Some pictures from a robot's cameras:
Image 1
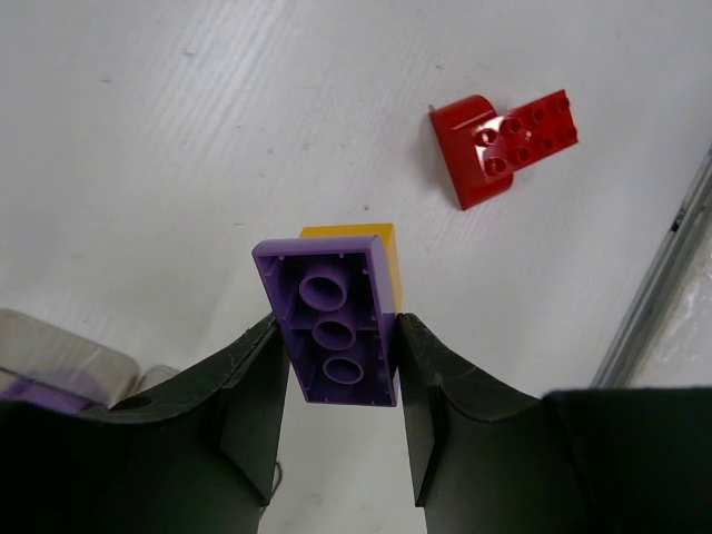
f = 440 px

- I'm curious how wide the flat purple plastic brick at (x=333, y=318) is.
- It's about 3.4 cm across.
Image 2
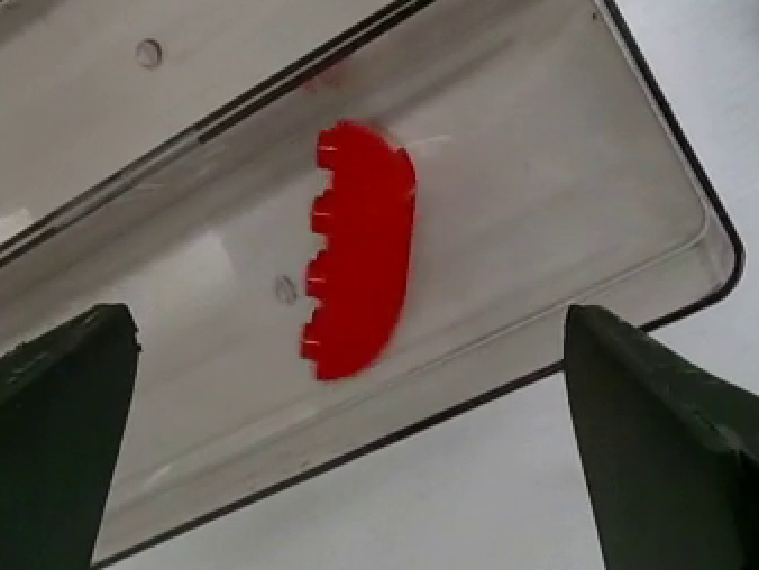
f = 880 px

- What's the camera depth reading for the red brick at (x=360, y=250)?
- Estimated at 22.0 cm.
